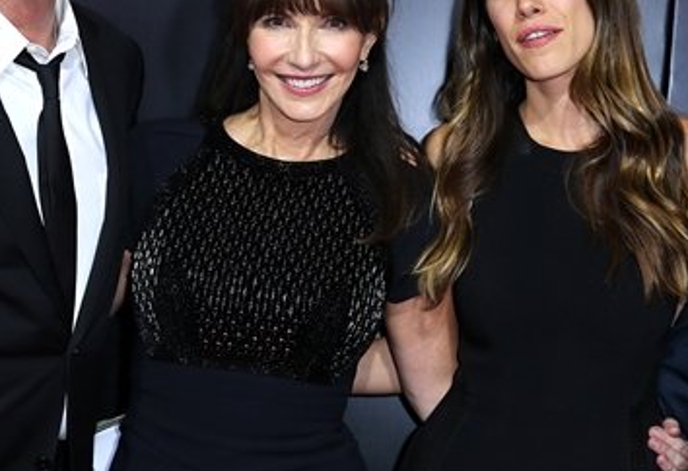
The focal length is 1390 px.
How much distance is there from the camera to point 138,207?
8.19 ft

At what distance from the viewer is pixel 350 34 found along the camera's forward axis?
2383 mm

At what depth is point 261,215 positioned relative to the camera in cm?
244

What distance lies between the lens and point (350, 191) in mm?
2492

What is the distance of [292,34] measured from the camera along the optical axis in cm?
238

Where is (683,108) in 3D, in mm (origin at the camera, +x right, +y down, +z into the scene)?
(754, -283, 3052)

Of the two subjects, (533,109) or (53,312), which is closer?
(53,312)

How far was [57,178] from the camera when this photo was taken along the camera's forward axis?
2229 mm

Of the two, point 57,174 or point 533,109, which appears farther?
point 533,109

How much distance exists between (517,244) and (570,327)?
184 mm

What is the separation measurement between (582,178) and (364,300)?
48cm

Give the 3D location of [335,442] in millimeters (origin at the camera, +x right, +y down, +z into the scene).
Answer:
(-15, 359, 2423)

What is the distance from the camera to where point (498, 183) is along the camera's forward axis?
264 centimetres

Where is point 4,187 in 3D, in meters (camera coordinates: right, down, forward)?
(-0.51, -0.07, 2.14)

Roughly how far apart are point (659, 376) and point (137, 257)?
1.03 m

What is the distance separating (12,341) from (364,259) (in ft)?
2.06

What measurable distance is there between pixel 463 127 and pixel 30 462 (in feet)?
3.46

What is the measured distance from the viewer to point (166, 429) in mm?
2376

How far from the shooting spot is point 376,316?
8.16 ft

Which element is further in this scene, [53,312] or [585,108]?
[585,108]

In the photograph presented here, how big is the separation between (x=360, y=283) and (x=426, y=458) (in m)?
0.36
